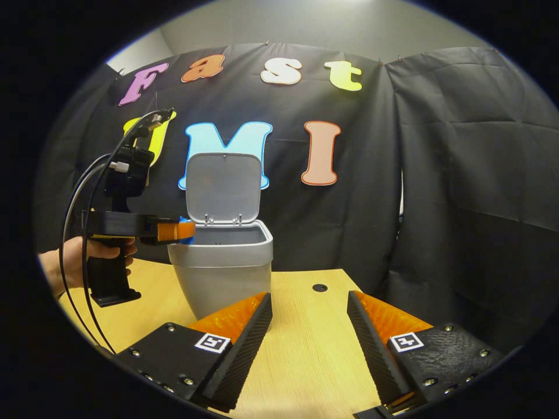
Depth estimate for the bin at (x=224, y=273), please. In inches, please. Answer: 12.0 in
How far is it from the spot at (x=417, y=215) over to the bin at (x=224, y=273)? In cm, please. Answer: 70.8 cm
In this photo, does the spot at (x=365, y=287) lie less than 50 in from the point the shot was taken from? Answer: yes
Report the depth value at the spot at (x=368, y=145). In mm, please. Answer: 695 mm
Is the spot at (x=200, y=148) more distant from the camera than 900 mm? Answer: no
